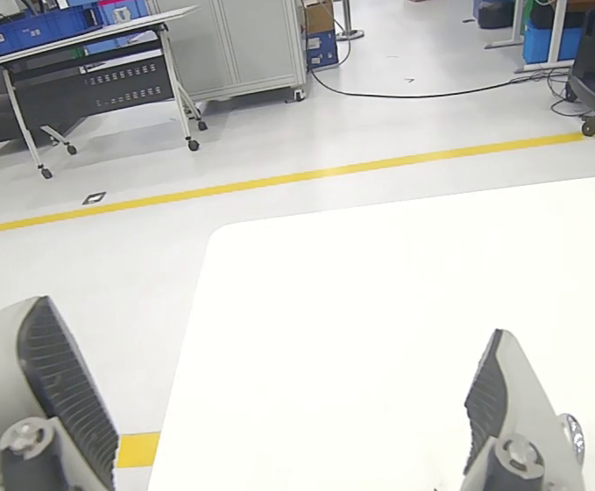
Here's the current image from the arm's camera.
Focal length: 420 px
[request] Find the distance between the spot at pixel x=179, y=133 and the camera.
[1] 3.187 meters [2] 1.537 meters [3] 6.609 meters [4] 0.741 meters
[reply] 1
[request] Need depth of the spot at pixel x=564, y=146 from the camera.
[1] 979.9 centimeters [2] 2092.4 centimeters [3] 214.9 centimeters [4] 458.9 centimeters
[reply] 3
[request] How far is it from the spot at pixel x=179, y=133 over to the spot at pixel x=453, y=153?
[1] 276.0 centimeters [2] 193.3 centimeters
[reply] 2
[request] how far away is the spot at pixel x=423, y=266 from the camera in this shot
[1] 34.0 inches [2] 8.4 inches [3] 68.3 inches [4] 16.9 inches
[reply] 4
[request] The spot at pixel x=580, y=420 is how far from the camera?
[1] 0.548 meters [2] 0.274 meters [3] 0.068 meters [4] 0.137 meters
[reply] 2
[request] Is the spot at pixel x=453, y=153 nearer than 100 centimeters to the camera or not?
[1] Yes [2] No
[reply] 2
